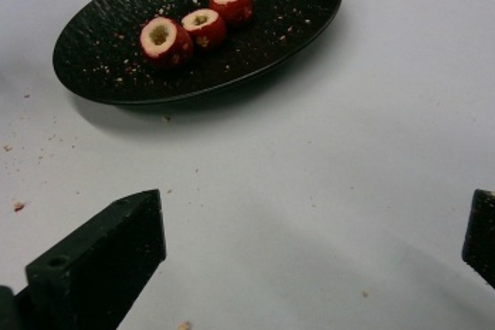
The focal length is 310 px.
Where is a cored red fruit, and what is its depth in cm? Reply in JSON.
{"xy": [165, 38], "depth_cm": 19.1}
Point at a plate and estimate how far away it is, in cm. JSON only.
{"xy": [104, 71], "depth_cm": 20.3}
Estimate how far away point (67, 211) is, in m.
0.157
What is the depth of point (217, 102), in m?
0.191
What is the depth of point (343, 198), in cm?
13.8
